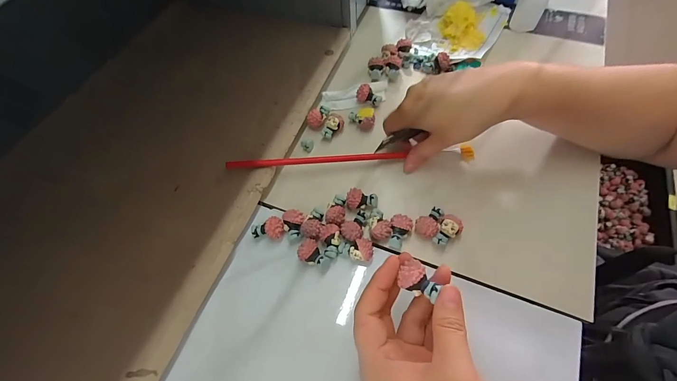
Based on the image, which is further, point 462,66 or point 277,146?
point 462,66

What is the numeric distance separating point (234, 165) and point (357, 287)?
0.165 m

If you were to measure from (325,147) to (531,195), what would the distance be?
0.680 feet

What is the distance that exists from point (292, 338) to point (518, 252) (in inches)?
8.02

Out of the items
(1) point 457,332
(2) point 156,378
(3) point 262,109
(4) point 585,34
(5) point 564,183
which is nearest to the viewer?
(1) point 457,332

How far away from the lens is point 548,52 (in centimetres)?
40.4

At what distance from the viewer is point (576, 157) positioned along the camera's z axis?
308mm

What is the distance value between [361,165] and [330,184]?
3.9cm

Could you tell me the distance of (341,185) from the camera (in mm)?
320

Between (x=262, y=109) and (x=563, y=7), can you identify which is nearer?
(x=262, y=109)

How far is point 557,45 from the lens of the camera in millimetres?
399

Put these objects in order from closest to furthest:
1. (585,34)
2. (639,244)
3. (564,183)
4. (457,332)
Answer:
(457,332) → (564,183) → (585,34) → (639,244)

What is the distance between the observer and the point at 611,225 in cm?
77.6

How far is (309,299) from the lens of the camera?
26.6cm

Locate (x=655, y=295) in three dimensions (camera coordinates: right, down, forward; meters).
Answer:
(0.371, 0.122, 0.365)

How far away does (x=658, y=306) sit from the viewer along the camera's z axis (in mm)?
329

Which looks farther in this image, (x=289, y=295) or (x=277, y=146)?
(x=277, y=146)

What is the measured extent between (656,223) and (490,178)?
81.5 cm

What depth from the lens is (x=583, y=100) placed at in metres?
0.260

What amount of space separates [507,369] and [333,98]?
12.06 inches

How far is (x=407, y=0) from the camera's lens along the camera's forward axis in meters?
0.422

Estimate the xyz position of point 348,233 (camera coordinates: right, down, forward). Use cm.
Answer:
(0.9, 3.7, 27.4)

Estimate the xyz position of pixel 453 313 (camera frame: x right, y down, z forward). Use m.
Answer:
(0.065, 0.070, 0.177)
